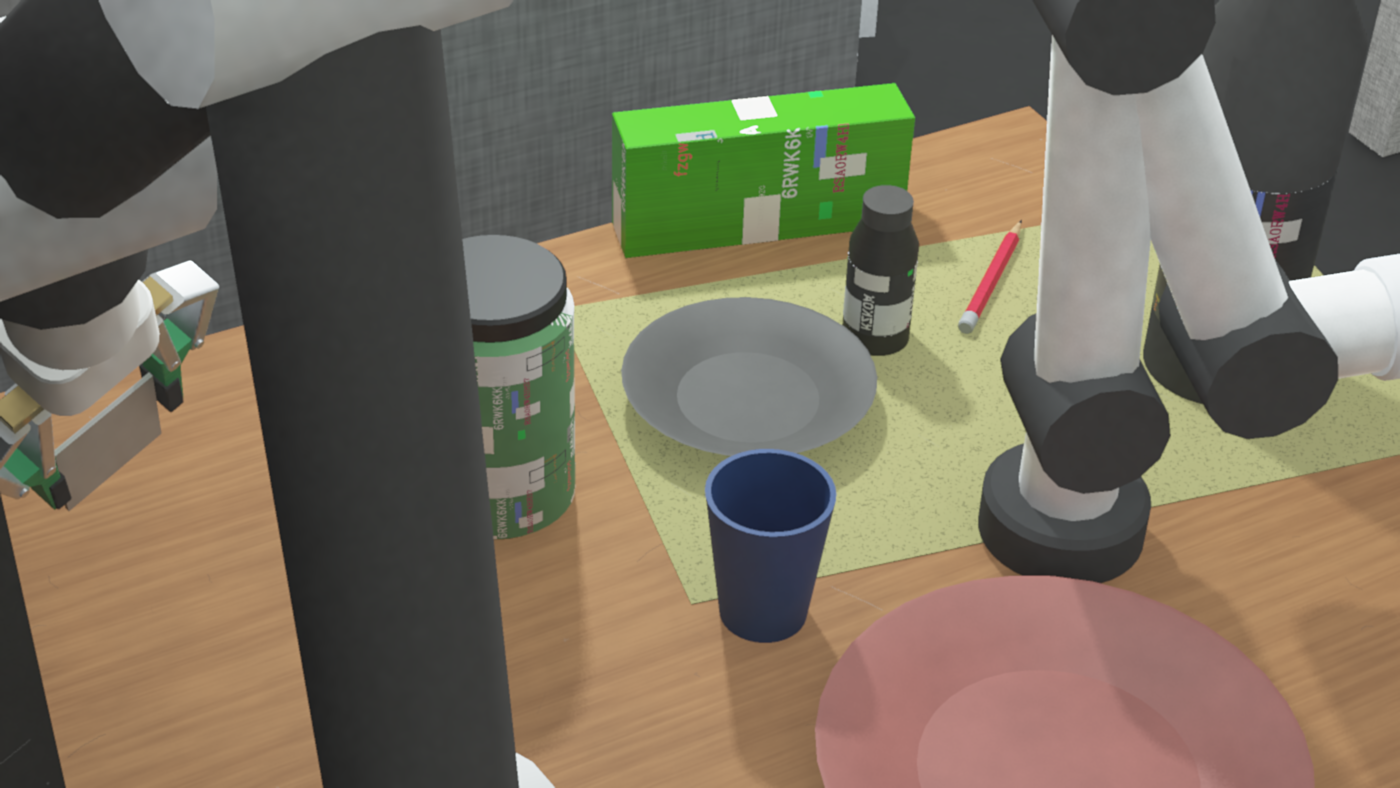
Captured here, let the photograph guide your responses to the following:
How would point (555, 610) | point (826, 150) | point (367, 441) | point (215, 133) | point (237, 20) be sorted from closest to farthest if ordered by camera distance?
point (237, 20) → point (215, 133) → point (367, 441) → point (555, 610) → point (826, 150)

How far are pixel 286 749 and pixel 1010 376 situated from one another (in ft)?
1.397

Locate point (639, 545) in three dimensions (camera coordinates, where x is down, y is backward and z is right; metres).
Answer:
(0.084, -1.260, -0.033)

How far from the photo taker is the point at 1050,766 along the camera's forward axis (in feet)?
3.732

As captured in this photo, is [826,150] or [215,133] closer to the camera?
[215,133]

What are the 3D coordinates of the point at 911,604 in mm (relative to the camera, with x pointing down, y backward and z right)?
(111, -1198, 111)

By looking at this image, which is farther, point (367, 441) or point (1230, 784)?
point (1230, 784)

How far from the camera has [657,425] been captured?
4.287 ft

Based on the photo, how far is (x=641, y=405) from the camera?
52.07 inches

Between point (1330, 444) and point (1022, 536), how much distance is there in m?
0.234

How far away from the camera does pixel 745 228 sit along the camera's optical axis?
4.844 feet

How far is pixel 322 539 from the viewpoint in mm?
758

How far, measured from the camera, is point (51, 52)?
72.4 cm

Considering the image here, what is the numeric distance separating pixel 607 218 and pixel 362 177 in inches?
45.31

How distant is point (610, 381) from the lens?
4.496 ft

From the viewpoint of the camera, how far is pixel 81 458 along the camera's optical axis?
1042 millimetres

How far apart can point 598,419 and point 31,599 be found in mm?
337
